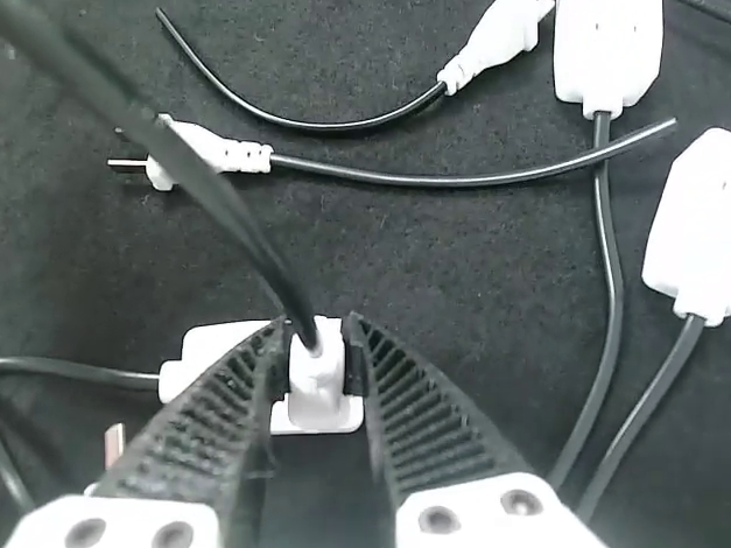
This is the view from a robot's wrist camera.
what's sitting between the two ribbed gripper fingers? A white plug is between the ribbed fingers.
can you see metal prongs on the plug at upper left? Yes, they point left.
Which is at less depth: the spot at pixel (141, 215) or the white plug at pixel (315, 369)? the white plug at pixel (315, 369)
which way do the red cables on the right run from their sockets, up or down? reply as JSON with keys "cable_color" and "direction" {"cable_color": "black, not red", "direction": "down"}
